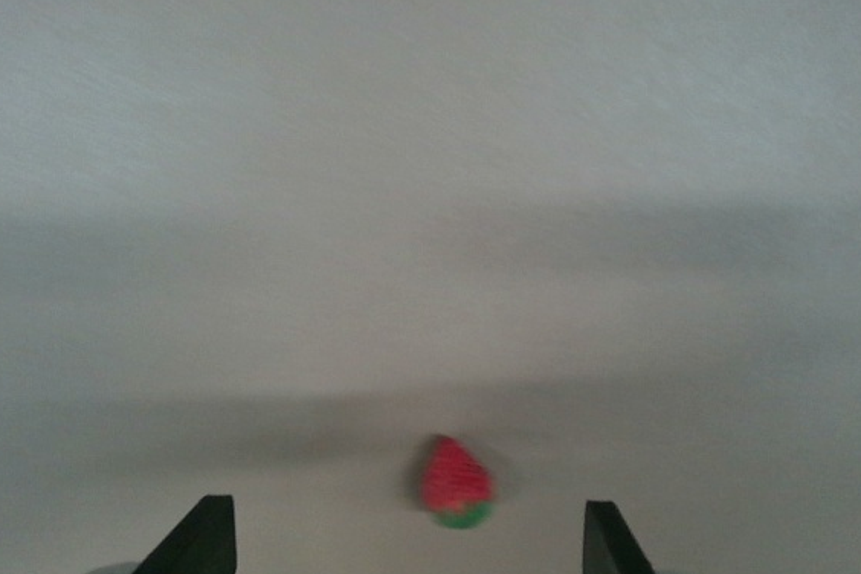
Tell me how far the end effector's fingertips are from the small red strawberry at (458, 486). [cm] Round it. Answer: 9 cm
